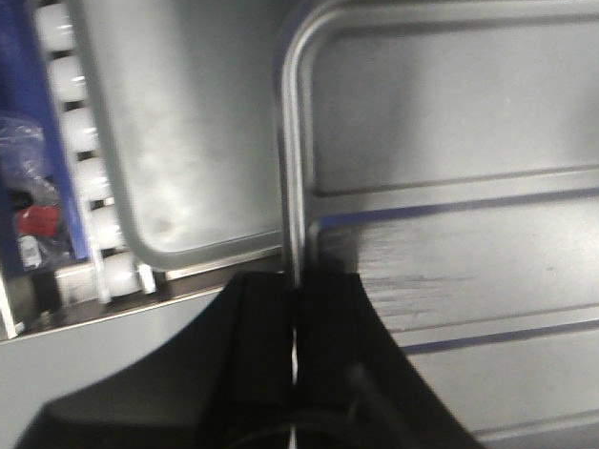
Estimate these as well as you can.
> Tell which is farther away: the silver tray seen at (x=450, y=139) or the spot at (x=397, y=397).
The silver tray seen at (x=450, y=139) sits farther back.
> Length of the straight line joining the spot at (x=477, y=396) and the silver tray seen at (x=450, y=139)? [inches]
Close to 3 inches.
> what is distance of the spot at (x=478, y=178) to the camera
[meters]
0.12 meters, roughly.
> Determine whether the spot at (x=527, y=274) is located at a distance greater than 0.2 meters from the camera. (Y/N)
N
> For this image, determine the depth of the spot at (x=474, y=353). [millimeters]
The depth is 146 millimeters.
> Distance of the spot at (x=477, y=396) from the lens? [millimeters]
150 millimeters, roughly.
